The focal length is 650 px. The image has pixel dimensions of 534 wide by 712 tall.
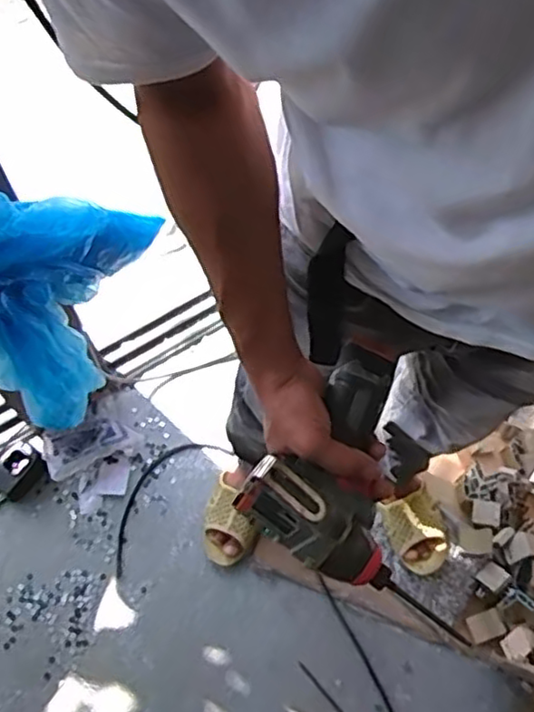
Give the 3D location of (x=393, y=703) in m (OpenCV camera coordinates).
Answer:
(0.210, 0.577, 1.120)

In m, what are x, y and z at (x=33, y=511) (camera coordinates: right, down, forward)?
(-0.436, 0.289, 1.242)

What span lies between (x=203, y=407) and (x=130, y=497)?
22.9 cm

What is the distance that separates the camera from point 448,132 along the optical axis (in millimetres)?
308

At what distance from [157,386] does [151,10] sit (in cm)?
109.2

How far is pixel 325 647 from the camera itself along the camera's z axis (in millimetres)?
1159

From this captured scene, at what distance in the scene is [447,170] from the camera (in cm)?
32.9

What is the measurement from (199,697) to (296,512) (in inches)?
31.31

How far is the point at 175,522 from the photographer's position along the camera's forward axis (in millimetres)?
1251

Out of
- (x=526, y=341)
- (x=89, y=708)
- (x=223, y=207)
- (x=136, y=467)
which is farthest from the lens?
(x=136, y=467)

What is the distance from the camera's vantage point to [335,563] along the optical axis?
492 millimetres

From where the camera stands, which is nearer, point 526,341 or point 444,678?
point 526,341

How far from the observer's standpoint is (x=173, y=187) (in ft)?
1.560

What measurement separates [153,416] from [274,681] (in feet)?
1.743

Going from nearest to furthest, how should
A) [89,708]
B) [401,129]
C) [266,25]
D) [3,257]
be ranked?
[266,25] → [401,129] → [3,257] → [89,708]

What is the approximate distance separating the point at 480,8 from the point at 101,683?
1.169m

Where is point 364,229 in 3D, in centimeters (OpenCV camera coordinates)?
(6.0, -7.8, 39.5)

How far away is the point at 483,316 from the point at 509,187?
22.8cm

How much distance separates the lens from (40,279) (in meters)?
0.737

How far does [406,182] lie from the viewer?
1.156 feet

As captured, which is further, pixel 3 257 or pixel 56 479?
pixel 56 479

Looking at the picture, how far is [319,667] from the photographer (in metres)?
1.144

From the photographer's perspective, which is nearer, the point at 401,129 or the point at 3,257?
the point at 401,129
